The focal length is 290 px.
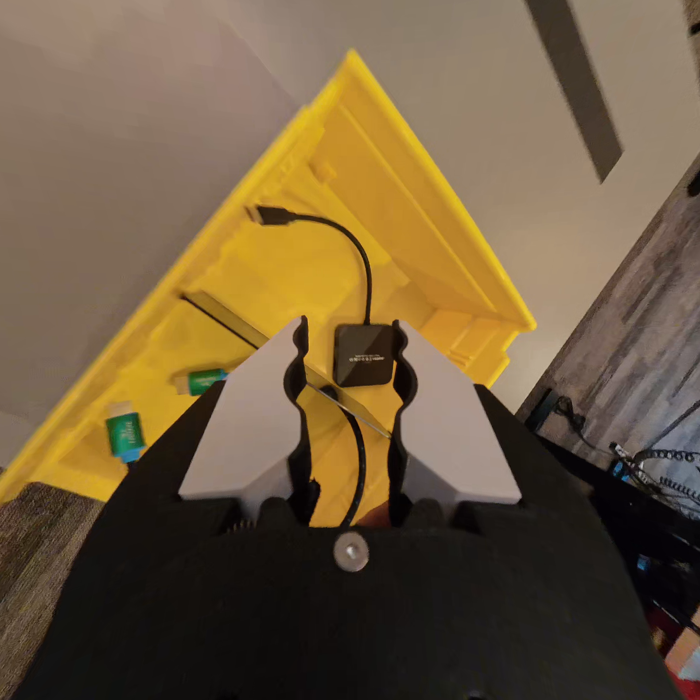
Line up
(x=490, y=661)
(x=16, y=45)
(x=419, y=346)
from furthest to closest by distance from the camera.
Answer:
(x=16, y=45) → (x=419, y=346) → (x=490, y=661)

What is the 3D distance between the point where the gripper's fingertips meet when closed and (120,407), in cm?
18.0

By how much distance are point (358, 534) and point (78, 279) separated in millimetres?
257

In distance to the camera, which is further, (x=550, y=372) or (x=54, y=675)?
(x=550, y=372)

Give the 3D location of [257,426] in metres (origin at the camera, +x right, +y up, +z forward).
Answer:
(-0.024, -0.020, 0.077)

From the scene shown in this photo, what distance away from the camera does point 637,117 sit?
0.35m

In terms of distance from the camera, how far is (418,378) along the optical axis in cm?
9.4

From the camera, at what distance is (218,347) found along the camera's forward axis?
243 mm

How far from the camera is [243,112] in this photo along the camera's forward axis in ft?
0.70

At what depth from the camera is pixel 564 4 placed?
11.14 inches

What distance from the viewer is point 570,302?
1.299 feet

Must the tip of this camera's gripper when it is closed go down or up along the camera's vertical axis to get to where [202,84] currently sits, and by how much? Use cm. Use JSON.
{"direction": "up", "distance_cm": 16.8}

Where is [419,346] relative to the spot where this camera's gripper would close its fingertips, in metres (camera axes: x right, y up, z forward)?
(0.026, -0.013, -0.042)

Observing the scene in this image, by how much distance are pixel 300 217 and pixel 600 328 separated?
76.44 inches

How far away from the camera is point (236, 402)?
0.09m

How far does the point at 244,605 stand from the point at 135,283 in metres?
0.24

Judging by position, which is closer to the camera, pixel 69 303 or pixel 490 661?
pixel 490 661

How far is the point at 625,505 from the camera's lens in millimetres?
1112

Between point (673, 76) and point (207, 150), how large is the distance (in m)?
0.55

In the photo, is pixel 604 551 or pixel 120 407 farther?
pixel 120 407

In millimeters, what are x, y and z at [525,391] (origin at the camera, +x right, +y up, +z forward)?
(244, -57, 407)

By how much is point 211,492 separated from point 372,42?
0.33m

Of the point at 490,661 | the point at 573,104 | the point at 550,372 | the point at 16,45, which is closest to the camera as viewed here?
the point at 490,661

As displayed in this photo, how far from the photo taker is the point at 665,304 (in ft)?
5.74

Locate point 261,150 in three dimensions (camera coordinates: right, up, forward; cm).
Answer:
(-6.8, 15.3, 22.5)

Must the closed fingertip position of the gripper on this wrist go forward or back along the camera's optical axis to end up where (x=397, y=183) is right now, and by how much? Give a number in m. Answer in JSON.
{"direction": "forward", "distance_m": 0.039}

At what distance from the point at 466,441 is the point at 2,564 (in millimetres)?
1437
